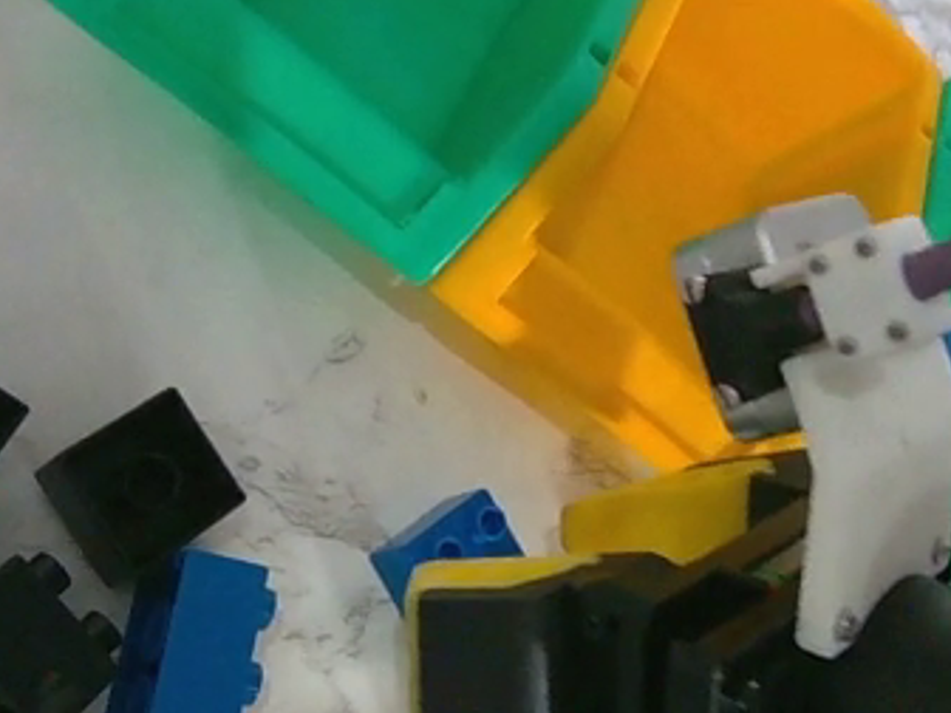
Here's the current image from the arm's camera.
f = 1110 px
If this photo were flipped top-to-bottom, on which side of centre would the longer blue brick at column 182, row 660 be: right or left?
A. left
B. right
A

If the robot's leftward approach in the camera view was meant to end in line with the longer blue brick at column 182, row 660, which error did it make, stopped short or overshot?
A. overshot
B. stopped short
B

